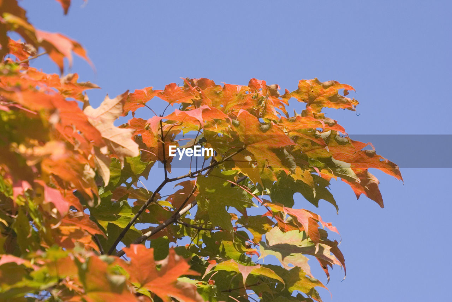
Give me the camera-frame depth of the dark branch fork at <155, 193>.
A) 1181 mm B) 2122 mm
A) 1181 mm
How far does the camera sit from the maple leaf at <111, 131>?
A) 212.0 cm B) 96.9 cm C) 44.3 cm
B) 96.9 cm
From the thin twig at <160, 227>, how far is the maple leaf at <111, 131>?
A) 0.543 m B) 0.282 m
B) 0.282 m
